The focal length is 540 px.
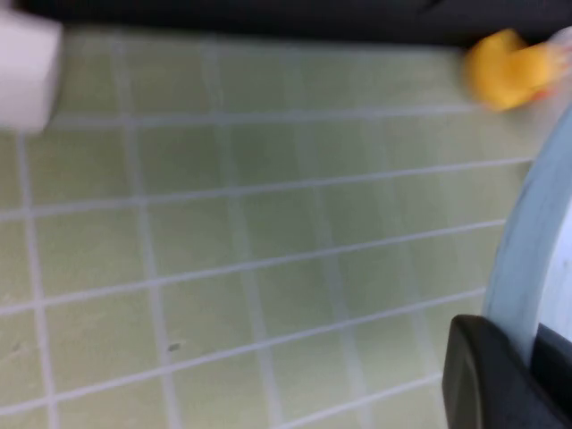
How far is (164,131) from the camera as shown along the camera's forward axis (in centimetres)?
30.2

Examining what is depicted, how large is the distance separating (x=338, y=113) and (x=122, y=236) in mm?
165

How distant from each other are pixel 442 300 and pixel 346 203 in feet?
0.284

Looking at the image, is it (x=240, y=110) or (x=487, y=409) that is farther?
(x=240, y=110)

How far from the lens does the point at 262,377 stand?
10.94 inches

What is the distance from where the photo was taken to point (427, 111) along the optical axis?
1.288ft

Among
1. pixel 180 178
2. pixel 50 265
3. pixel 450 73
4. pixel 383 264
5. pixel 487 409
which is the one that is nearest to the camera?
pixel 487 409

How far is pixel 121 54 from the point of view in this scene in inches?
11.97

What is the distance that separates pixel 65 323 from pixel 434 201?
0.242 m

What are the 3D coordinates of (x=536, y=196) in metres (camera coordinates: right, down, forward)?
(0.046, -0.005, 0.099)

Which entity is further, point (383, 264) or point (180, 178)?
point (383, 264)

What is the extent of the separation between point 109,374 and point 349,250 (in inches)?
5.96

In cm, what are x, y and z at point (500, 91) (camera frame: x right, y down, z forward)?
(15.3, -9.2, 38.3)

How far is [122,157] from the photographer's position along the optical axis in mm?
287

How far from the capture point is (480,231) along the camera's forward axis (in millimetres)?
374

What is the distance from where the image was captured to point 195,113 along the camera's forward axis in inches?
12.33

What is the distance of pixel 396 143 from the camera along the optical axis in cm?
37.0

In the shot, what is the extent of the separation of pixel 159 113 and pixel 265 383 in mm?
159

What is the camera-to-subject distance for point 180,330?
270 mm

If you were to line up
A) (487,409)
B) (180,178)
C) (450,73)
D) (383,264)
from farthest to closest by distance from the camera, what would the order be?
1. (450,73)
2. (383,264)
3. (180,178)
4. (487,409)

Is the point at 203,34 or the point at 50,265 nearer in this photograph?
the point at 50,265

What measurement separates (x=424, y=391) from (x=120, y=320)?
175mm

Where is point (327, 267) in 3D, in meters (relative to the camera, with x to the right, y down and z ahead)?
(0.026, 0.027, 0.316)
